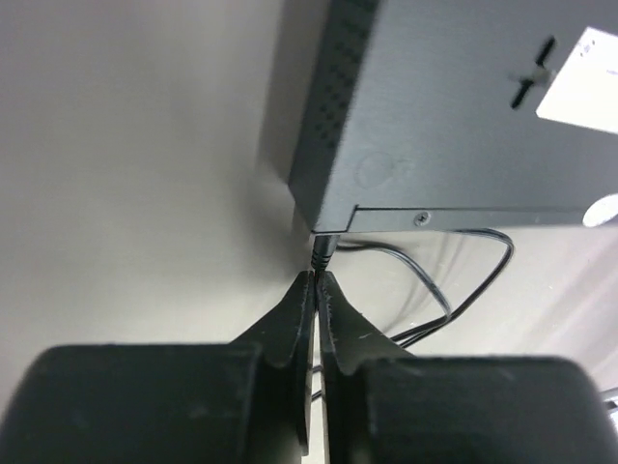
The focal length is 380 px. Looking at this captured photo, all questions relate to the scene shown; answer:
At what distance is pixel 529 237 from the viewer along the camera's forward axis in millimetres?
190

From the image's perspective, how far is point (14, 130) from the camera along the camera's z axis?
0.09 m

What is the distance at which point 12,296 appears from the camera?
0.372 feet

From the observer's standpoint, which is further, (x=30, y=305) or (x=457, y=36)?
(x=30, y=305)

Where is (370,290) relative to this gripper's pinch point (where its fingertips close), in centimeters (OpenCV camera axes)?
(2.5, 0.7, 2.4)

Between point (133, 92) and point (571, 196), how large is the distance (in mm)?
148

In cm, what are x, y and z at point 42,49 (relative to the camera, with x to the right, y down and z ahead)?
(-5.7, -3.8, 7.8)

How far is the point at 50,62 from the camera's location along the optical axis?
3.15 inches

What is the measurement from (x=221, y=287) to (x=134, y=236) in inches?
1.51

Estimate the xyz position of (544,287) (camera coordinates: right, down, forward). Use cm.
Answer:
(14.4, 3.4, 23.3)

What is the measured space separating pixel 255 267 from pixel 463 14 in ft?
0.33

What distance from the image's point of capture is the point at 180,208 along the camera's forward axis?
11.3cm

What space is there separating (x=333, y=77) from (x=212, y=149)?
38 mm

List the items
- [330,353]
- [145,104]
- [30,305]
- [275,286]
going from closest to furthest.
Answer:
[330,353], [145,104], [30,305], [275,286]

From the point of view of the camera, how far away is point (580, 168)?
0.13 m

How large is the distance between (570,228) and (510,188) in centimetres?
10.3

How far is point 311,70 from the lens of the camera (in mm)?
100

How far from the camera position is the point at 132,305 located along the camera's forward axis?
0.13m

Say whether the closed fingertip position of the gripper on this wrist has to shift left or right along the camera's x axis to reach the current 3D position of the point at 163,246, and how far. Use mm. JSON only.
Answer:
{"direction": "left", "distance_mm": 49}

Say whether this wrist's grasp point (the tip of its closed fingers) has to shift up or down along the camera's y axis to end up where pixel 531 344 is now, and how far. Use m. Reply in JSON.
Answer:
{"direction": "down", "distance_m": 0.068}

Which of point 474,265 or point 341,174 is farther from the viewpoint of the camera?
point 474,265

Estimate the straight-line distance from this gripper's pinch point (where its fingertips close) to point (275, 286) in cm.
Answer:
1.6

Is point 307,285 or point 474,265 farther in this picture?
point 474,265

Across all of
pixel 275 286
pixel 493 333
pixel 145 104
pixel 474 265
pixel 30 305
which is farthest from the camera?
pixel 493 333

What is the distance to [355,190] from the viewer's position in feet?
0.34

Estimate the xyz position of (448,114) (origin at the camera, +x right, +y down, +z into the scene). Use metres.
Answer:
(0.036, -0.031, 0.099)

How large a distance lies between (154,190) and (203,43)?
43 mm
